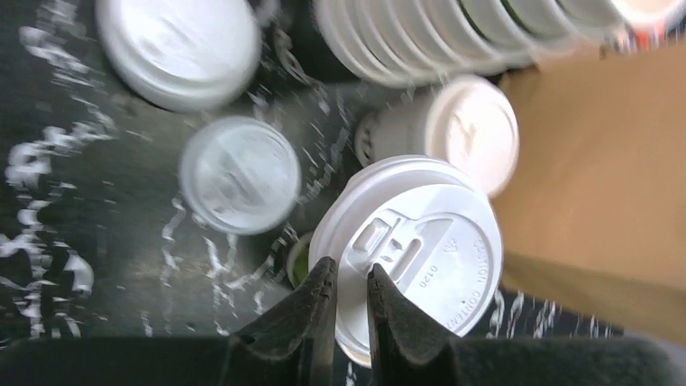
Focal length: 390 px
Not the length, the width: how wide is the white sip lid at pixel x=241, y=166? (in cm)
8.9 centimeters
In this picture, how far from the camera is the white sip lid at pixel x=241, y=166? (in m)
0.287 meters
